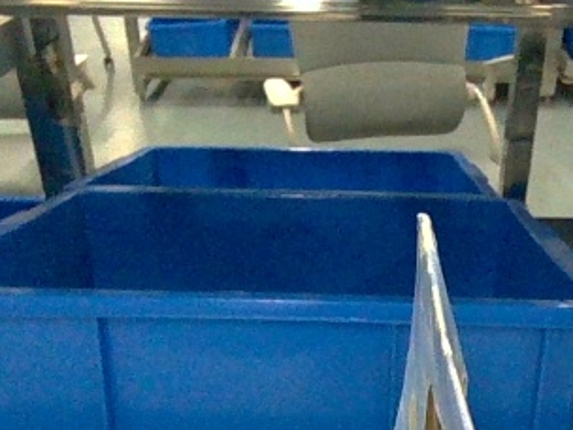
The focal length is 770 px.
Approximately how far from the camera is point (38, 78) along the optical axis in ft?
3.58

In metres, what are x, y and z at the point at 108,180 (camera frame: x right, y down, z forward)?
(-0.209, -0.038, 0.959)

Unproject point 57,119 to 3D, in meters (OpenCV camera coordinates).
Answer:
(-0.307, -0.125, 1.112)

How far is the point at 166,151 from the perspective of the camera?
3.757 feet

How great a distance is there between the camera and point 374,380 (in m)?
0.49

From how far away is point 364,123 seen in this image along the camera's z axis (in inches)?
70.93

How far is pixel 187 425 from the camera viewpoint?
510 millimetres

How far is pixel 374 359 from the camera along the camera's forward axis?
48.5cm

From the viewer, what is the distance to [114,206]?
0.83 meters

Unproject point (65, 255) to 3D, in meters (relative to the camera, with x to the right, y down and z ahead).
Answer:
(-0.210, 0.042, 0.767)

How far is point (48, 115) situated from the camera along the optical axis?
1113 millimetres

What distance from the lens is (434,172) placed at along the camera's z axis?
3.488 feet
